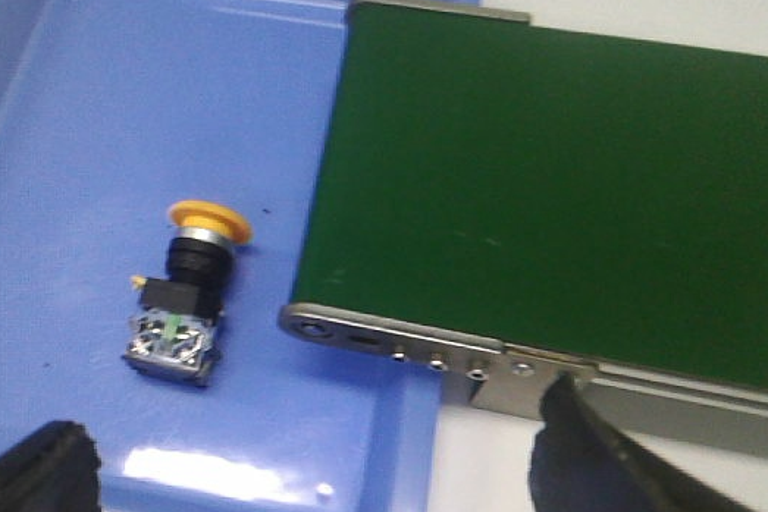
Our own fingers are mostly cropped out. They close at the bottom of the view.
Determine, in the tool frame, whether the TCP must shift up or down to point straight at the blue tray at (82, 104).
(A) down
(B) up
(B)
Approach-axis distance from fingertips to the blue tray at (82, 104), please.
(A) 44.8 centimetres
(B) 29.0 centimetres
(B)
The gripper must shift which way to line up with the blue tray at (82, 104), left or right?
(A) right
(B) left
(B)
